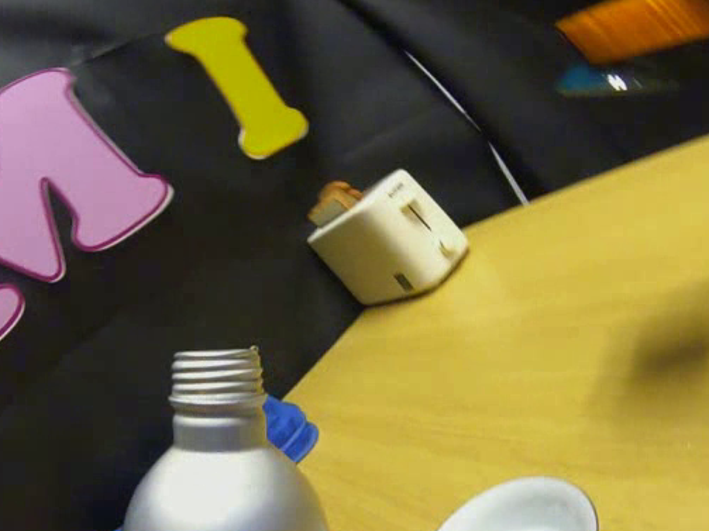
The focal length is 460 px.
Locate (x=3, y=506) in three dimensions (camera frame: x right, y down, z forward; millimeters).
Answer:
(-393, 309, 328)

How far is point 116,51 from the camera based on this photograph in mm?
515

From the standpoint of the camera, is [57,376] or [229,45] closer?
[57,376]

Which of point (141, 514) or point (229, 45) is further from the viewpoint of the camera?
point (229, 45)

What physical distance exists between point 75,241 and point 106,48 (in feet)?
1.109

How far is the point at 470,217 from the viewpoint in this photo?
787mm

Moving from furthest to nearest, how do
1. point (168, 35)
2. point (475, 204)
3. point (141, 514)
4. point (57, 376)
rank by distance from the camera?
point (475, 204) > point (168, 35) > point (57, 376) > point (141, 514)

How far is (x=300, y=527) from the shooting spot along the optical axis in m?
0.089

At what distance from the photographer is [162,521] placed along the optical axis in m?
0.080

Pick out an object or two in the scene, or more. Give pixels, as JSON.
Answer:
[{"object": "wooden tabletop", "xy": [595, 368]}]

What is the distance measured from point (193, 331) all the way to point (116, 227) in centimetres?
17.6

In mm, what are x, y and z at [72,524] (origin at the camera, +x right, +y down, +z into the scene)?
(-326, 351, 375)

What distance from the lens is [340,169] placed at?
0.711 metres

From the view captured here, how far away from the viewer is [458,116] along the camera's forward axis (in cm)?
73.6

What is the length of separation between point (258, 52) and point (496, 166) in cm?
44.8

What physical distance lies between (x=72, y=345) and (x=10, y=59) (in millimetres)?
460

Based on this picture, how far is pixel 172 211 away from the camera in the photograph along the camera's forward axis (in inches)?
20.78

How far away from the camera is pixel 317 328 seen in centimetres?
64.0
